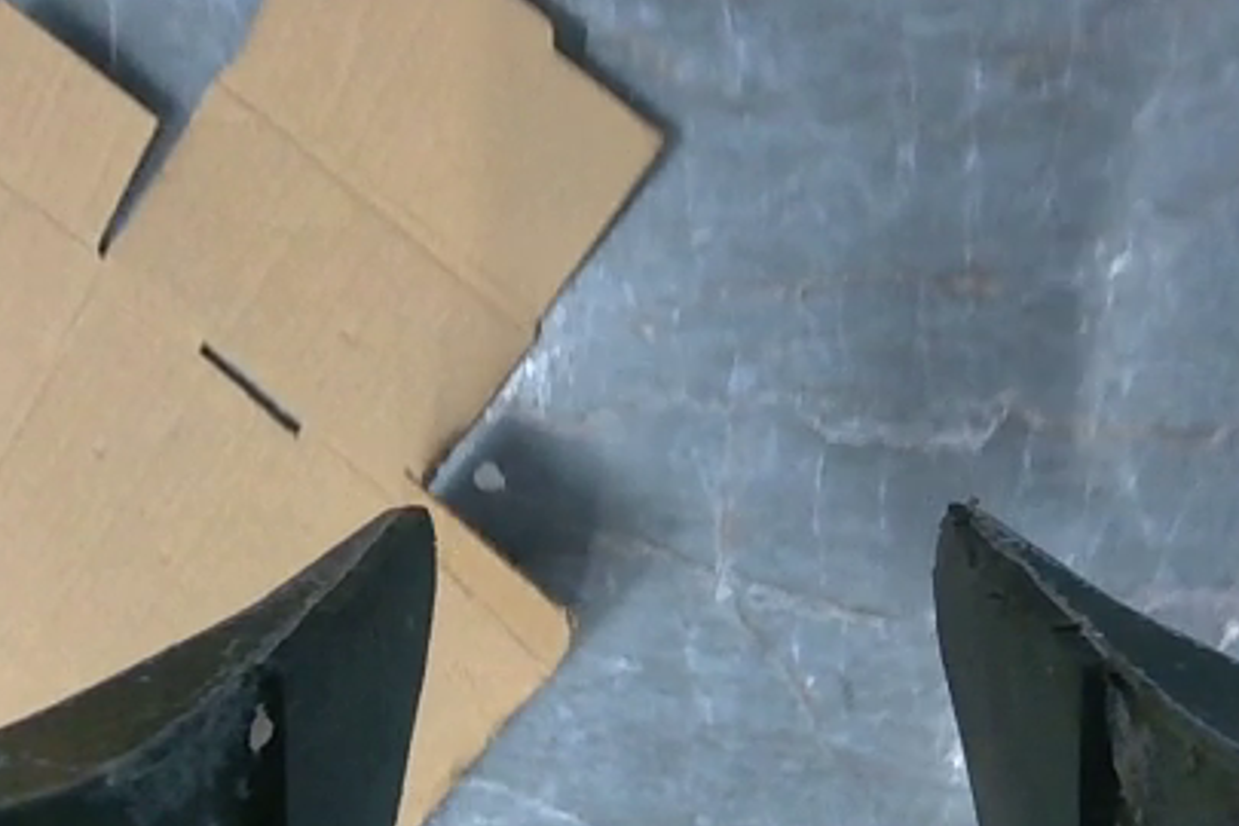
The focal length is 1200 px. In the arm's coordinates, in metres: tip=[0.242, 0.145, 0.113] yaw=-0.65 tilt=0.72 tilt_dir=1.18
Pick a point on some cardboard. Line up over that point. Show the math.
Cardboard: pixel (26, 457)
Where the gripper would land: (789, 394)
Offset right in the image ≈ -0.184 m
Offset up in the image ≈ -0.021 m
Image right, in the arm's axes = (cos(yaw), sin(yaw)) = (cos(-0.65), sin(-0.65)) = (0.796, -0.605)
Image up, in the arm's axes = (-sin(yaw), cos(yaw)) = (0.605, 0.796)
Move = offset right × image right + offset up × image up = -0.184 × (0.796, -0.605) + (-0.021) × (0.605, 0.796) = (-0.159, 0.095) m
New position = tip + move = (0.242, 0.145) + (-0.159, 0.095) = (0.083, 0.240) m
Length of the move = √((-0.159)² + 0.095²) = 0.185 m
Lined up before moving (within 0.02 m)? 0.185 ≥ 0.02, so no
